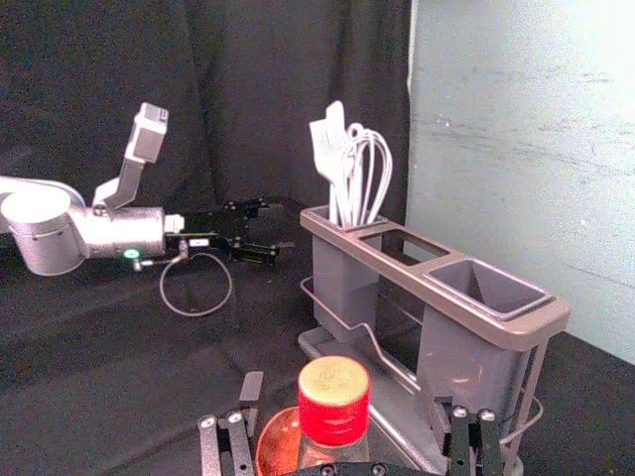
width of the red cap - 2.8cm.
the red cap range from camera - 14.9cm.
